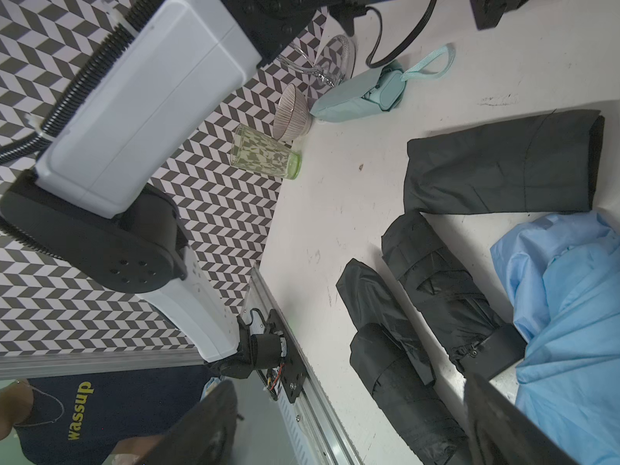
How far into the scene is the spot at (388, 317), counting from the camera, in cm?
28.2 centimeters
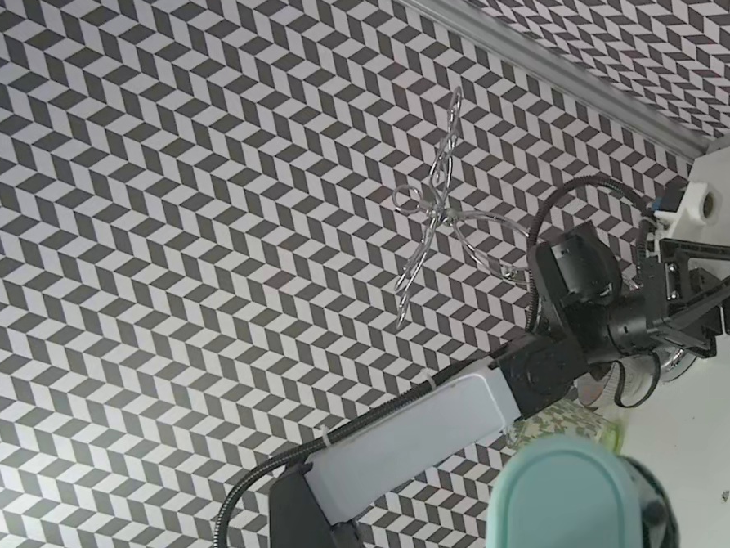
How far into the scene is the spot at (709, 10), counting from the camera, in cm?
46.0 centimeters
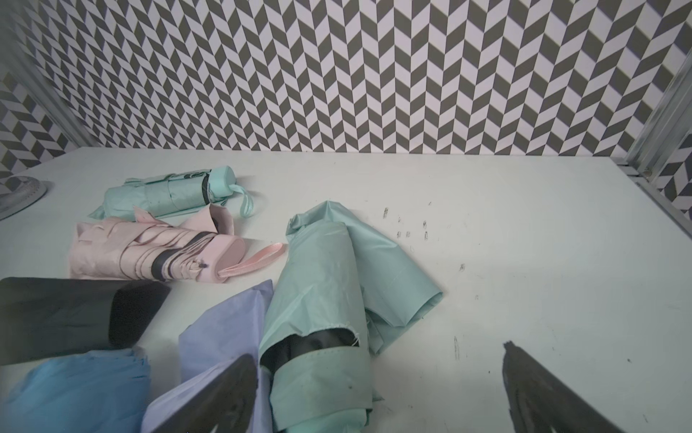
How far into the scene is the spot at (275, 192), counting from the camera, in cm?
37.7 centimeters
